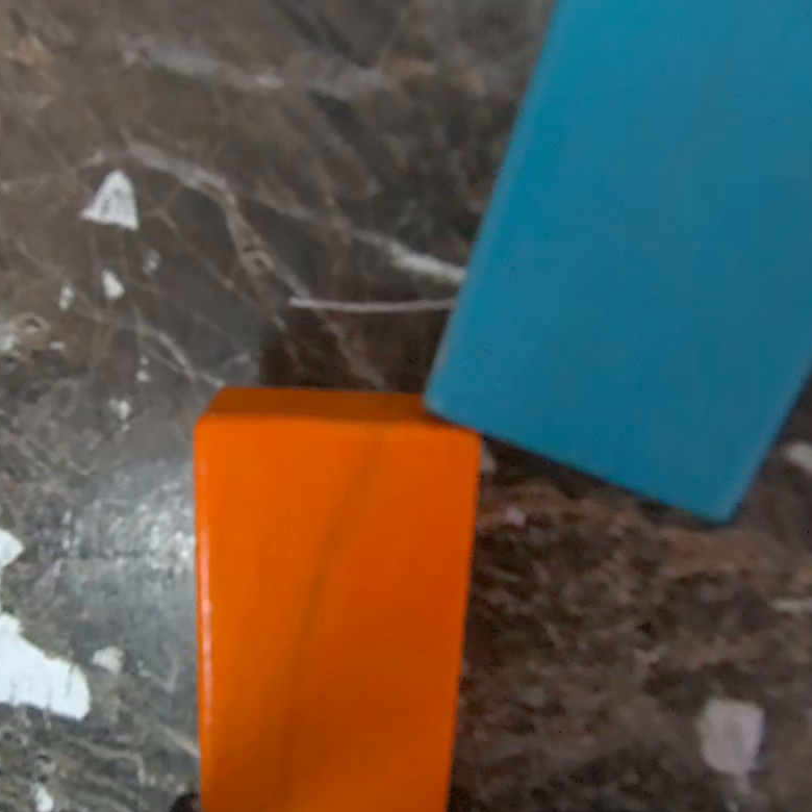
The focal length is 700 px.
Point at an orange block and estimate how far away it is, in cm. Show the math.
Position in the image: (336, 482)
Opposite edges: (200, 723), (454, 723)
Span in pixels = 454 - 200 = 254 px
True span ≈ 2.8 cm
Distance from the camera = focal length · true span / span in pixels = 700 · 2.8 / 254 = 7.7 cm
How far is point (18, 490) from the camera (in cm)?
10.2
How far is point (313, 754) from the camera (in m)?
0.077
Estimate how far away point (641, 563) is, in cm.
7.9
